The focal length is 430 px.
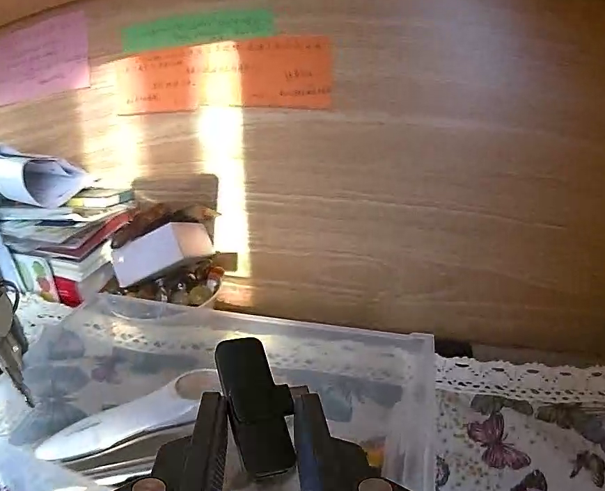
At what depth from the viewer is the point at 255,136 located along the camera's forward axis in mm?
367

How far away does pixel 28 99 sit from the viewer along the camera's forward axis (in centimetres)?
38.9

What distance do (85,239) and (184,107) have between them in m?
0.147

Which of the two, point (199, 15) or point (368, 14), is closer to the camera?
point (368, 14)

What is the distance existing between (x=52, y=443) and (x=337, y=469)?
0.773 ft

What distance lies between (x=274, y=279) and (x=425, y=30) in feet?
0.875

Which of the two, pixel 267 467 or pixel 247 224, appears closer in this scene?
pixel 267 467

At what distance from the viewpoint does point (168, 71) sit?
356 millimetres

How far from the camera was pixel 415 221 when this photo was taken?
14.35 inches

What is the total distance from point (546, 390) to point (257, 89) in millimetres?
345

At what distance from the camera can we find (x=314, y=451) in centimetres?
8.8

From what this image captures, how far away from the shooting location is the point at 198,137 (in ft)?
1.234

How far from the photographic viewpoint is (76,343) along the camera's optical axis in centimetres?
33.5

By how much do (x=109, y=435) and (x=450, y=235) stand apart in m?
0.311

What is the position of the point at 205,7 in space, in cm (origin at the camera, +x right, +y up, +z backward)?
(-7.7, 20.9, -32.5)

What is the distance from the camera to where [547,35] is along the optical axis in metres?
0.275

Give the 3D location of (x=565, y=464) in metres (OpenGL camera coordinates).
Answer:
(0.190, -0.143, -0.230)

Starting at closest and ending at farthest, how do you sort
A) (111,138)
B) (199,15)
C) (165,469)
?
(165,469)
(199,15)
(111,138)

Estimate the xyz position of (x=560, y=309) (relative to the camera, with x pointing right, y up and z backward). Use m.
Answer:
(0.250, -0.052, -0.357)

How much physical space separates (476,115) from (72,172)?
0.376 m

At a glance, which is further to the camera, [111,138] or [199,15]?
[111,138]

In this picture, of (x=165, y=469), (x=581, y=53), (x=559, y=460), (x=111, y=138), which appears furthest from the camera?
(x=111, y=138)

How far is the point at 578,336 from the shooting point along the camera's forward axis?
360mm
